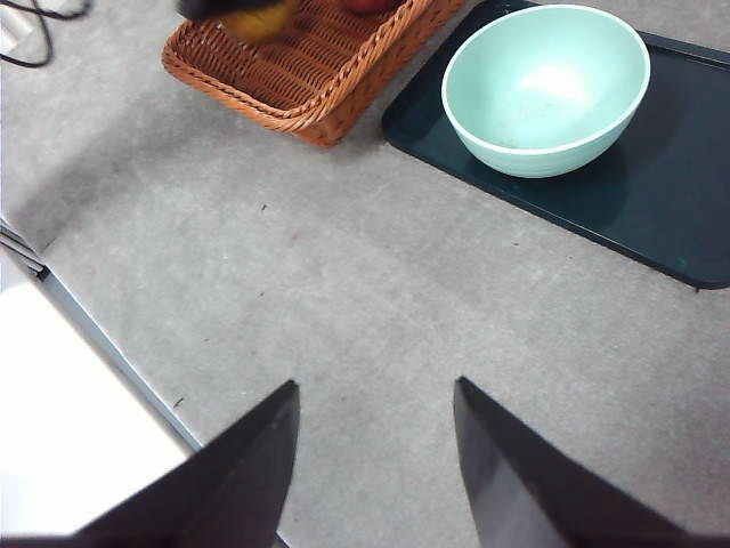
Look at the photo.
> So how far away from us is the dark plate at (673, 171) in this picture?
Estimated at 321 mm.
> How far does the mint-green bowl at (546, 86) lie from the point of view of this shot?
Approximately 366 mm.
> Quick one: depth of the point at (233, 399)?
Maybe 339 mm.
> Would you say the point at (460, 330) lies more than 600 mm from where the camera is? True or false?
false
